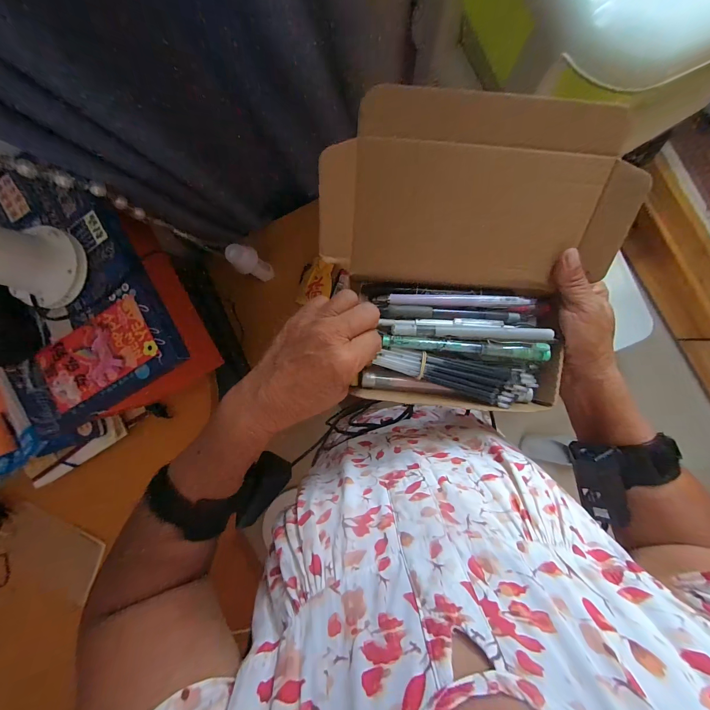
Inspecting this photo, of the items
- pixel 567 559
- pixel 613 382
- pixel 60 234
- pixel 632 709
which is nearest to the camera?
pixel 632 709

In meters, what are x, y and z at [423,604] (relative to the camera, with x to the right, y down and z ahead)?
(0.038, 0.141, 0.169)

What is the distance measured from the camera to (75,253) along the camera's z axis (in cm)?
37.8

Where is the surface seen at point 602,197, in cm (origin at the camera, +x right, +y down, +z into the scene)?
(19.1, -12.2, 23.2)

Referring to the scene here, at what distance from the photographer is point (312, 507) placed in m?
0.247

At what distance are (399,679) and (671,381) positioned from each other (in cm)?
152.0

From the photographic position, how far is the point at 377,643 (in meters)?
0.158

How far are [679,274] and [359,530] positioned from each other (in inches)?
48.67

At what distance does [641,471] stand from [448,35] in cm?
55.1

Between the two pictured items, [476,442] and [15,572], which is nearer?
[476,442]

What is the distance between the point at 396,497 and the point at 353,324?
0.141 metres

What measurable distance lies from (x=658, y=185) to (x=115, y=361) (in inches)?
54.27

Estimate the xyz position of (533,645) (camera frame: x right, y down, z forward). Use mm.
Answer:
(88, 144, 149)

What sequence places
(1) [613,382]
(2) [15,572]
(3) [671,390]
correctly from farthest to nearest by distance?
(3) [671,390]
(2) [15,572]
(1) [613,382]

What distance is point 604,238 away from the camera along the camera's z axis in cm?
24.3

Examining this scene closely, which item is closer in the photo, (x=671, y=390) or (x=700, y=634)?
(x=700, y=634)

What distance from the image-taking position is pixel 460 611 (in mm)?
162

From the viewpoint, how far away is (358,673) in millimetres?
149

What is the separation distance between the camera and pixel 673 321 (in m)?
0.999

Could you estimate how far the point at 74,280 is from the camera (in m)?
0.382

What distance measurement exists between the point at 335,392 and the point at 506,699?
0.560 ft

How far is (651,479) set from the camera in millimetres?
259

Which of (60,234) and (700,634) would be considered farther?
(60,234)
